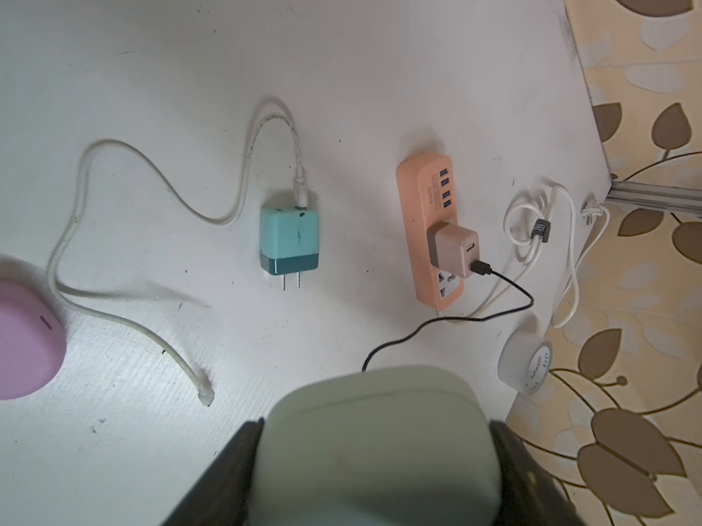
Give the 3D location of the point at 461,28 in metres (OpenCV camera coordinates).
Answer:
(0.113, -0.223, 0.329)

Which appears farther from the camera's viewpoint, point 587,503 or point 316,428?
point 587,503

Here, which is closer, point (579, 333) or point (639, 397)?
point (639, 397)

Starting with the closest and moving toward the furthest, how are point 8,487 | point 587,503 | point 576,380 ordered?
point 8,487 < point 587,503 < point 576,380

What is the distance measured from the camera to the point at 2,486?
222 millimetres

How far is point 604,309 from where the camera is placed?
65.8cm

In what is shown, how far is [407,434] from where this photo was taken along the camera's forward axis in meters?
0.078

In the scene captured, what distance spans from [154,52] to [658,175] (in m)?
0.823

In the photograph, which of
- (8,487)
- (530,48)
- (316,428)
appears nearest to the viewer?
(316,428)

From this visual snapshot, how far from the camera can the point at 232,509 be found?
0.075m

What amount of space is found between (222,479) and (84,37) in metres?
0.221

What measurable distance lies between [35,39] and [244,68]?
0.338 ft

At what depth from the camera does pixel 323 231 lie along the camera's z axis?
30.0cm

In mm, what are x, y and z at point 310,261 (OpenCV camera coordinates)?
(-31, -1, 270)

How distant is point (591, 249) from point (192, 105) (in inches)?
31.51

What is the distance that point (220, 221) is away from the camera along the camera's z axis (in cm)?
24.9

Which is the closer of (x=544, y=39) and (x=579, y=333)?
(x=544, y=39)

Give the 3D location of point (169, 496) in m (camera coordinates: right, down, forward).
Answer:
(-0.139, 0.169, 0.285)

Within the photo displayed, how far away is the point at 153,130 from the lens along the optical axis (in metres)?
0.213

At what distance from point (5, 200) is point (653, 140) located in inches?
32.07

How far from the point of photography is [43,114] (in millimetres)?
185

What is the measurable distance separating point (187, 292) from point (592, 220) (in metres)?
0.666

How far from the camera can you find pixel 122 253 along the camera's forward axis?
222mm
